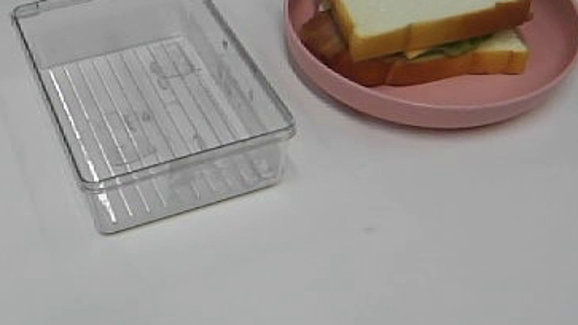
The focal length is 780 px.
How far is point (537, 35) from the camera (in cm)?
57.5
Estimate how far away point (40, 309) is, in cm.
43.8
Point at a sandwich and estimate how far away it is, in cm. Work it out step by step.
Position in the image: (416, 11)
Endpoints: (315, 15), (529, 6)
Size in the image = √((529 - 315)² + (15 - 6)²) = 214 px
Physical size ≈ 14.5 cm
Depth = focal length · physical size / size in the image = 780 · 14.5 / 214 = 52.9 cm
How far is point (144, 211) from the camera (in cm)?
46.9
